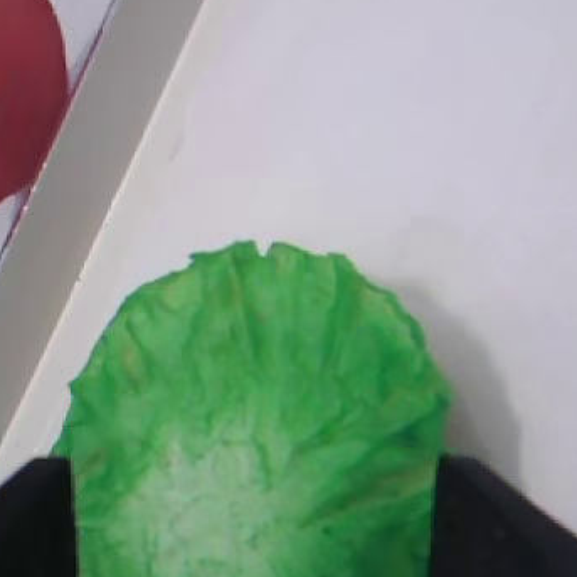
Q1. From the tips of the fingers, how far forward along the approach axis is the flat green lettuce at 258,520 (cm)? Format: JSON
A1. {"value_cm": 5.2}

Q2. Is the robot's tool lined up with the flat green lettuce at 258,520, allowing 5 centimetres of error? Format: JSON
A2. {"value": true}

